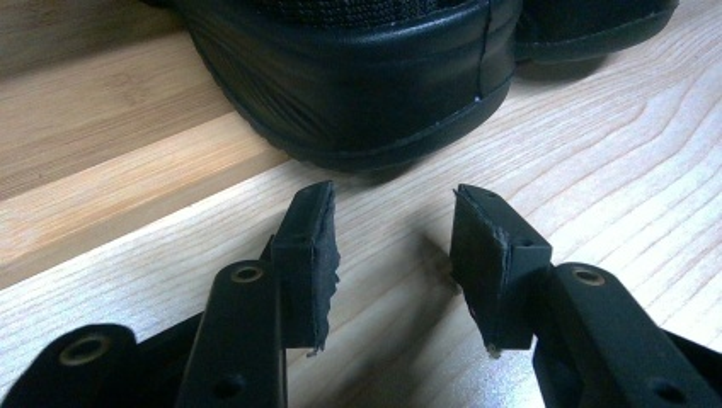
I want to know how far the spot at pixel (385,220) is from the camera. 116 mm
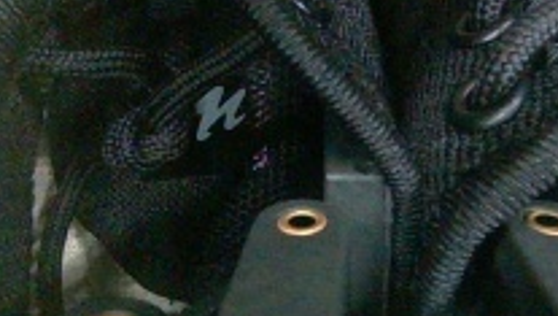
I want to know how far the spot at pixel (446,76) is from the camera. 92 mm
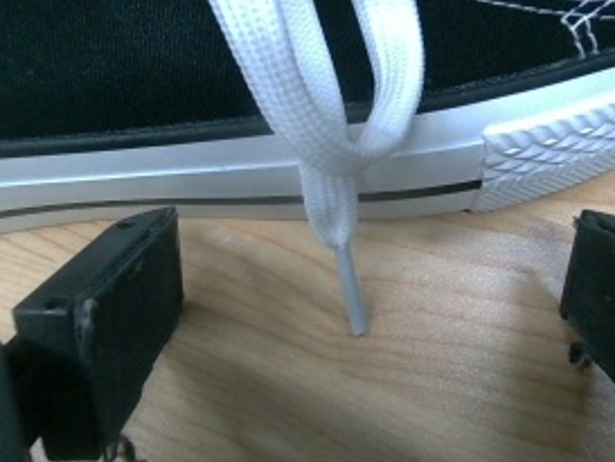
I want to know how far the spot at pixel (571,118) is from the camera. 84 mm
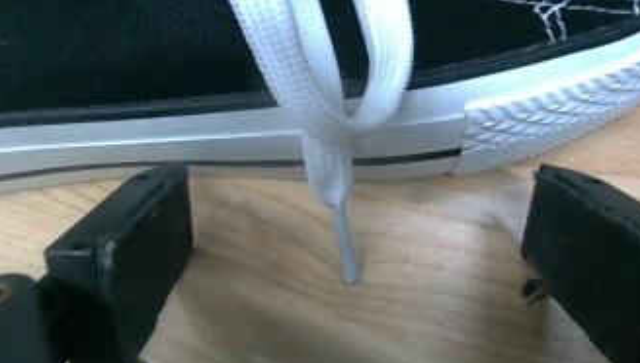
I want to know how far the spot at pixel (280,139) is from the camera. 90 mm
